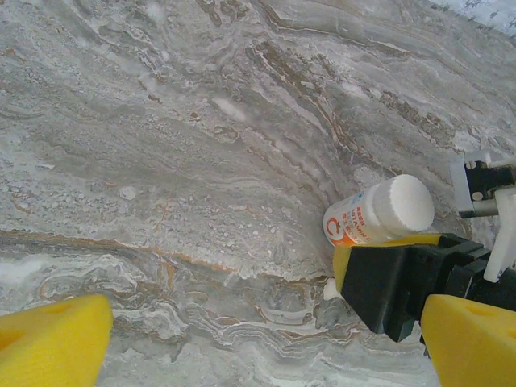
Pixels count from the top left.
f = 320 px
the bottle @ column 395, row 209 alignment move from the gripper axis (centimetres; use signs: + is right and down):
8.6, 2.7
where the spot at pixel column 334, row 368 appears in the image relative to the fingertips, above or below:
below
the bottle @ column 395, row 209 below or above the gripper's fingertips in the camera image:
above
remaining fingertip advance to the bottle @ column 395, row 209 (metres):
0.116
